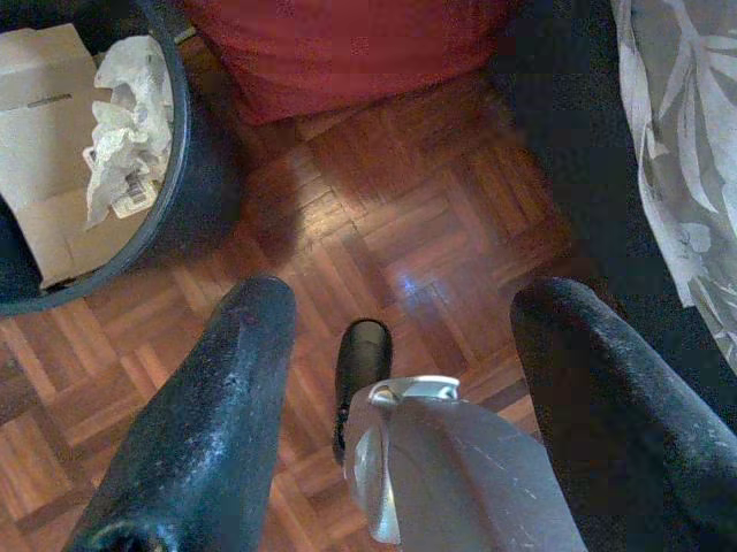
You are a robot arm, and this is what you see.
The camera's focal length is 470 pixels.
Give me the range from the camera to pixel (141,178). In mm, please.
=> About 486 millimeters.
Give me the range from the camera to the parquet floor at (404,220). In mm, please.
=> About 630 millimeters.
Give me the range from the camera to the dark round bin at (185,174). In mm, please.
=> About 363 millimeters.
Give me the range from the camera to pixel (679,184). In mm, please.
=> About 355 millimeters.
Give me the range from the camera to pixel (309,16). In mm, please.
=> About 418 millimeters.
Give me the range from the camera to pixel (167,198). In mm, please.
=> About 349 millimeters.
